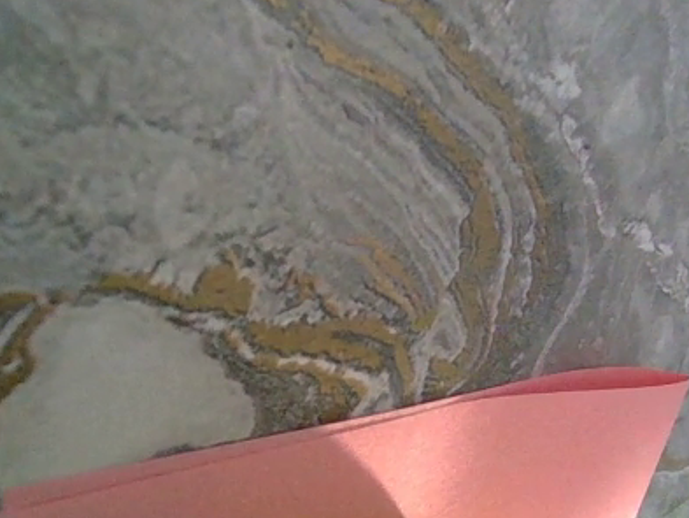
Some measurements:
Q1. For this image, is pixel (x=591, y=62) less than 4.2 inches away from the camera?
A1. yes

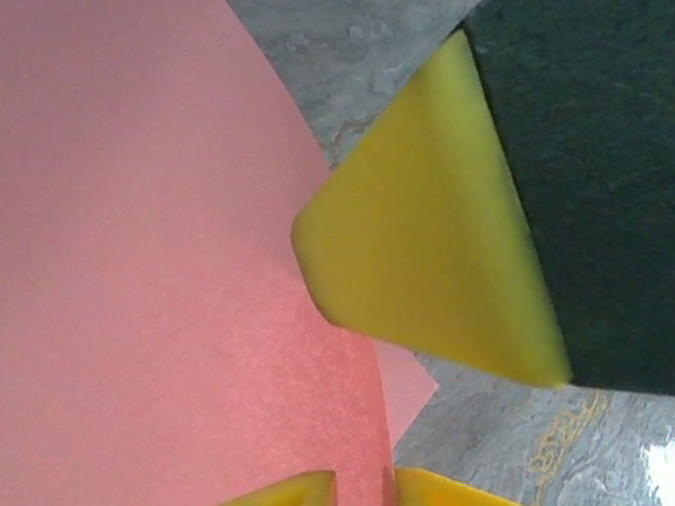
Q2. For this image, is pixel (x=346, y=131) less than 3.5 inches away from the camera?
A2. no

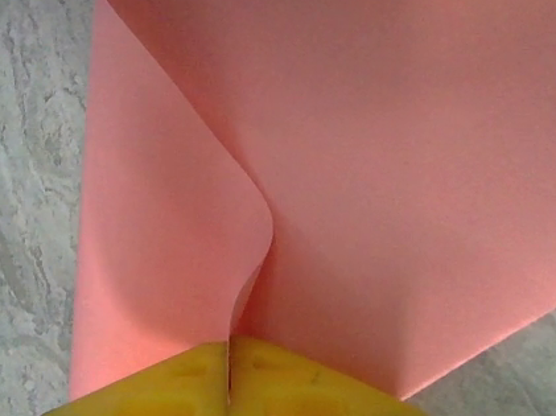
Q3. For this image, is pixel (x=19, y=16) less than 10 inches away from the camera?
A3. yes

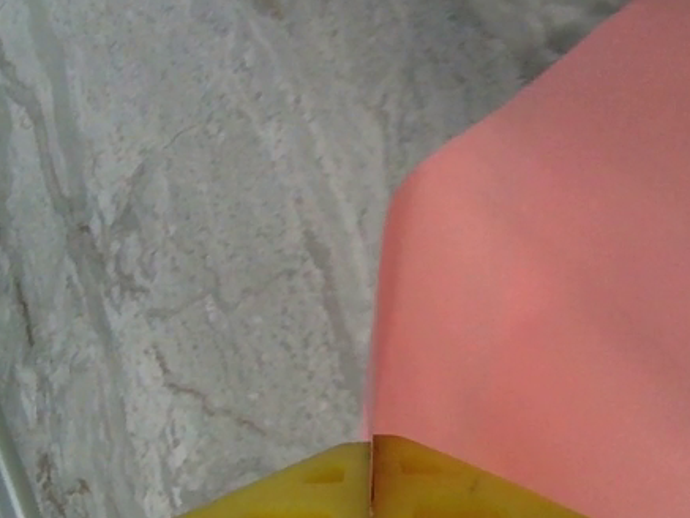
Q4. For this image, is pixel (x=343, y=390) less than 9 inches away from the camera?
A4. yes

